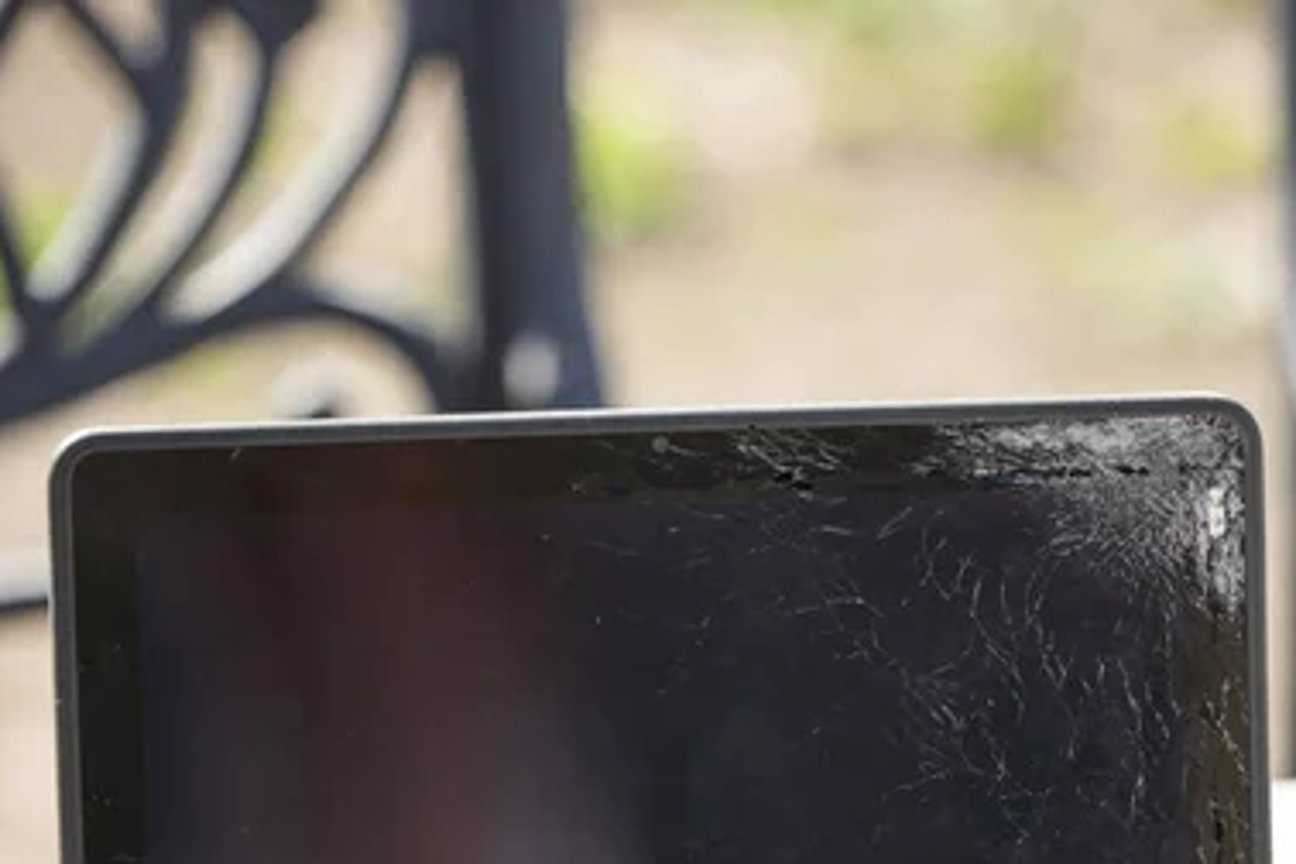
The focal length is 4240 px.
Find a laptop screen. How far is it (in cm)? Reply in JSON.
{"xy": [697, 810], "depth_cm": 105.9}
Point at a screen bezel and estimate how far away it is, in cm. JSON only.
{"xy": [464, 471], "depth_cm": 104.8}
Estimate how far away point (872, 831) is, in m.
1.061
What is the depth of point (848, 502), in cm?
105.7
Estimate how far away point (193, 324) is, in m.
1.633
